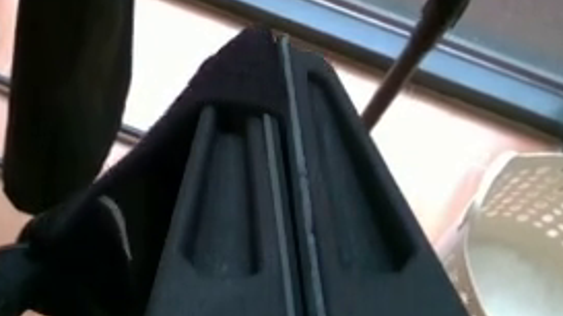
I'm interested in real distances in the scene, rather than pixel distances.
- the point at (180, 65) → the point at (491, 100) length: 2 feet.
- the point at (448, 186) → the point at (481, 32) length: 1 foot.
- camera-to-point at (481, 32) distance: 5 feet.
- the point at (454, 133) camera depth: 5 feet.
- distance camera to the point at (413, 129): 5 feet.
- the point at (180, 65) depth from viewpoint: 4 feet.
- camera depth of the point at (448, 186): 5 feet.
